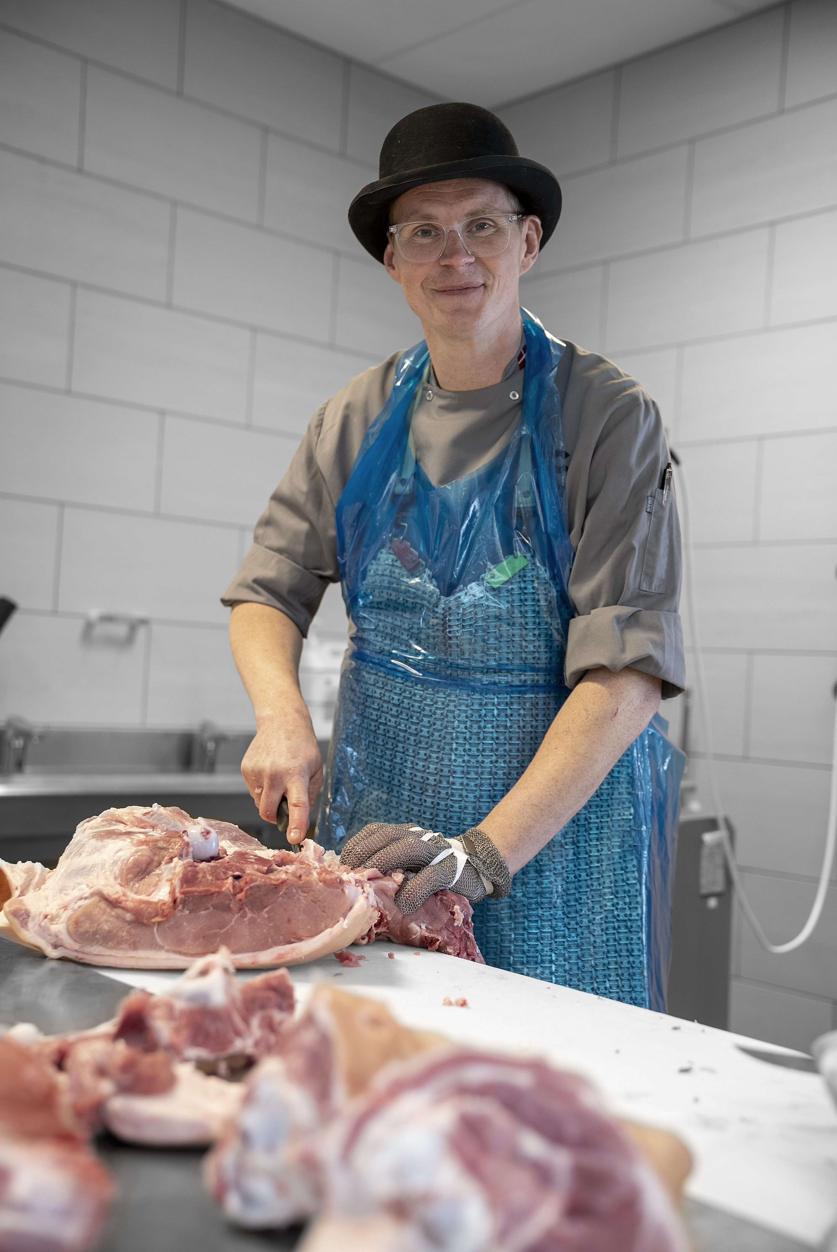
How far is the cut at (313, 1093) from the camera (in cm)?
98.0
